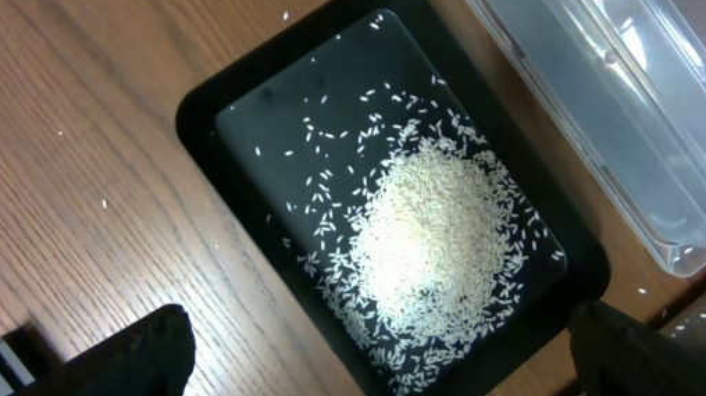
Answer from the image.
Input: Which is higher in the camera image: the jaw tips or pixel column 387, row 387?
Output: the jaw tips
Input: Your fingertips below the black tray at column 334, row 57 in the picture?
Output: yes
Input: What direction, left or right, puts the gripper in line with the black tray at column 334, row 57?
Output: left
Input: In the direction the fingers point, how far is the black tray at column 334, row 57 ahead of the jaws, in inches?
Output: 10
